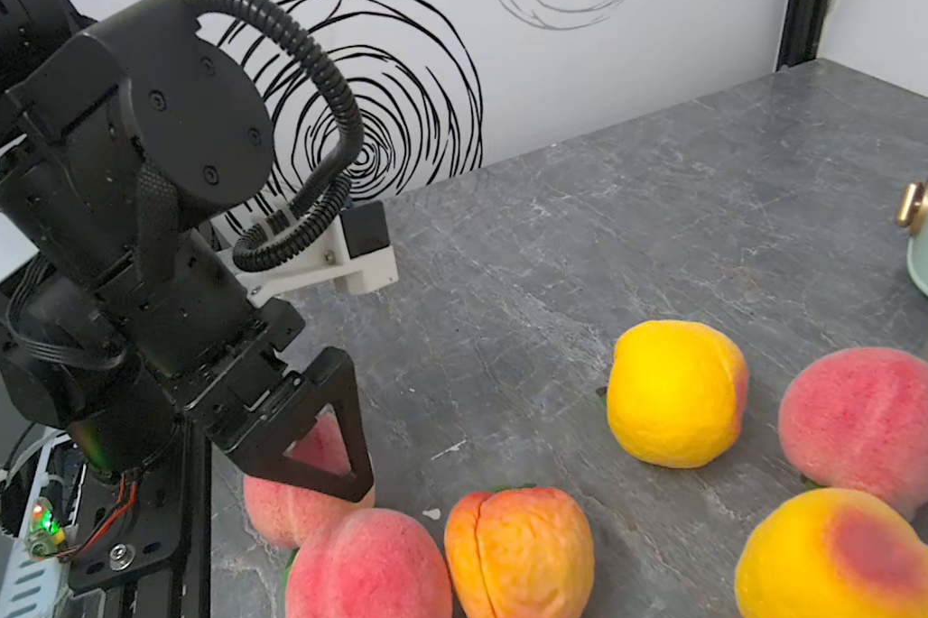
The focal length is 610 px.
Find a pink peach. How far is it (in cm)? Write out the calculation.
Location: (366, 591)
Edge pixels: (286, 604), (451, 604)
Span in the image = 451 - 286 = 165 px
Real span ≈ 7.4 cm
Depth = focal length × real span / span in the image = 610 × 7.4 / 165 = 27.4 cm
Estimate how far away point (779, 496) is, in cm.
32.6
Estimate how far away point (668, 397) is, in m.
0.312
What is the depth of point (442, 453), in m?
0.391
